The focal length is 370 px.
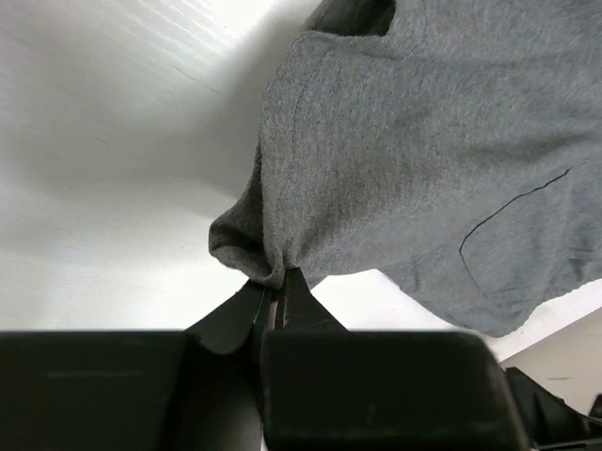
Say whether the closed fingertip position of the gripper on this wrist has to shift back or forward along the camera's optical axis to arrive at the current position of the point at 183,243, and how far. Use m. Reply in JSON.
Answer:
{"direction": "forward", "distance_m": 0.057}

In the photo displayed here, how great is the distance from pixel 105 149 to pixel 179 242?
0.069 metres

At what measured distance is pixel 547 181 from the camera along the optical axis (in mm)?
263

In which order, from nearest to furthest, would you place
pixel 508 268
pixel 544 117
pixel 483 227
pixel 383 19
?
pixel 383 19 < pixel 544 117 < pixel 483 227 < pixel 508 268

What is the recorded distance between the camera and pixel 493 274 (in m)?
0.358

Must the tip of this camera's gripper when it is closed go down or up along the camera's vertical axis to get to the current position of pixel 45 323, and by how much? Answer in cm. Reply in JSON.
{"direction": "down", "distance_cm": 4.1}

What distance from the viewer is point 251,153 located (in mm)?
174

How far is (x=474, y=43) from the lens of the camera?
0.157m

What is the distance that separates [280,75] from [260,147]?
2.8cm

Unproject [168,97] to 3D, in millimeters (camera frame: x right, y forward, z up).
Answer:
(-48, 142, 51)

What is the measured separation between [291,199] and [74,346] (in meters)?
0.124

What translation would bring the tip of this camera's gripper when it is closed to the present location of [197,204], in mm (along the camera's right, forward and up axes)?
(-44, 37, 29)

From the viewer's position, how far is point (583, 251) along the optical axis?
0.366 meters

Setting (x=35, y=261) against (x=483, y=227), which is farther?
(x=483, y=227)

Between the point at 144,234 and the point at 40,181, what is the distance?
53 mm

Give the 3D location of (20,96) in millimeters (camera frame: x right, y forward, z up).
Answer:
(-94, 126, 46)

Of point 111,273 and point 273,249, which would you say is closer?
point 273,249

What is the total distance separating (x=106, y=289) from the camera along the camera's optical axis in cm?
21.5

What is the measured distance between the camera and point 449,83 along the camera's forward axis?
0.169 metres

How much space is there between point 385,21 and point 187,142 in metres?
0.093

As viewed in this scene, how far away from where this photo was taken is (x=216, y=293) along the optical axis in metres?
0.253

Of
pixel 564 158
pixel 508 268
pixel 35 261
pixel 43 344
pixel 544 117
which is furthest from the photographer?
pixel 508 268

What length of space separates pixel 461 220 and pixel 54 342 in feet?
0.881

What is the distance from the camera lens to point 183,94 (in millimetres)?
143

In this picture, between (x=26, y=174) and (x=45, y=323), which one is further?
(x=45, y=323)

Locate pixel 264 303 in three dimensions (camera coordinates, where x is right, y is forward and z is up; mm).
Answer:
(-8, 99, -20)

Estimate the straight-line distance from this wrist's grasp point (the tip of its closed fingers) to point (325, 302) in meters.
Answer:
0.170
